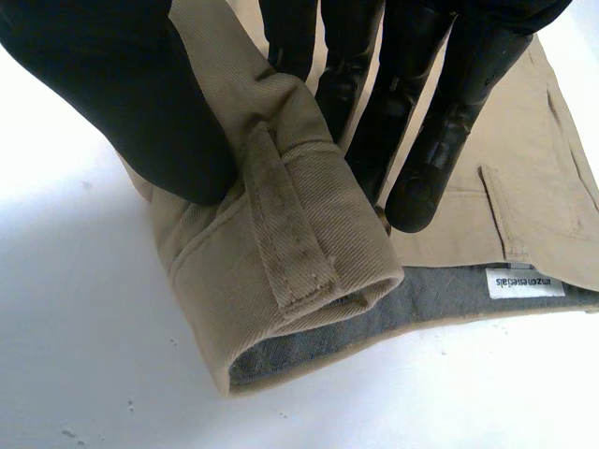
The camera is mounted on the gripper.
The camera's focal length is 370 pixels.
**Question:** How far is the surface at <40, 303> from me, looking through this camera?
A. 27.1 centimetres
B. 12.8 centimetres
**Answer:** A

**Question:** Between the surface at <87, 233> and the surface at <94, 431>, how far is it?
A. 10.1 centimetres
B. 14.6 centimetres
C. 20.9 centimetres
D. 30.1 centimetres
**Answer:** B

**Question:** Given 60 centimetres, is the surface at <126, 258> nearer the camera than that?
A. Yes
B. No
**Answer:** A

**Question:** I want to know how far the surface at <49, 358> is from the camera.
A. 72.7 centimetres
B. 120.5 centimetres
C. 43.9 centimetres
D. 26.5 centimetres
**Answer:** D

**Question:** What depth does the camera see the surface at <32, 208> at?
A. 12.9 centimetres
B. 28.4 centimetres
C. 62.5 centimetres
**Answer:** B

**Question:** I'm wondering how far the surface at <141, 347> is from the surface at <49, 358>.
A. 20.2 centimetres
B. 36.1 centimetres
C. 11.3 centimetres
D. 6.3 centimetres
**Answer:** D

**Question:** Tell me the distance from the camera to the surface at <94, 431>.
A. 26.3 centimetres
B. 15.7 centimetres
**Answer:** A

